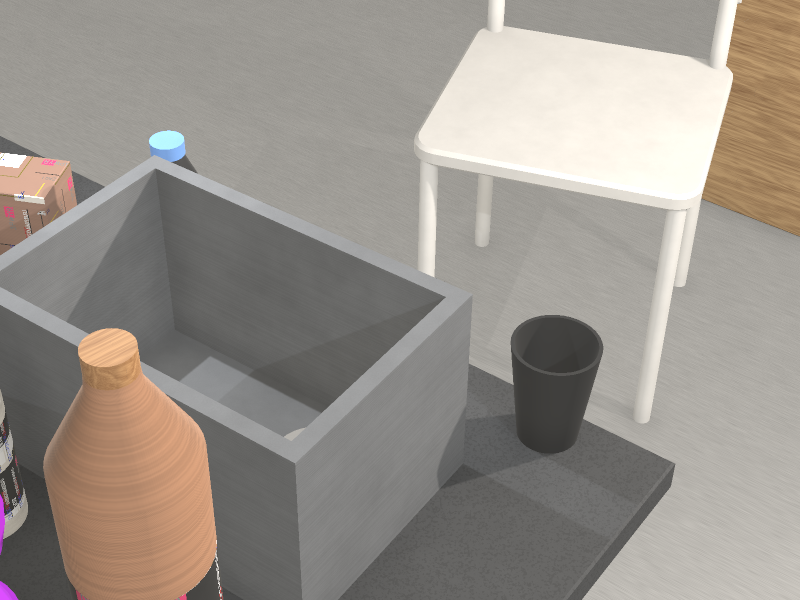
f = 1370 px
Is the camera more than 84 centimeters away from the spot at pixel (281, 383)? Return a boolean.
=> true
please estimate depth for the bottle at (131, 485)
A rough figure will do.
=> 71 centimeters
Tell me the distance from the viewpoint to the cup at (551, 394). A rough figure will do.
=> 102 centimeters
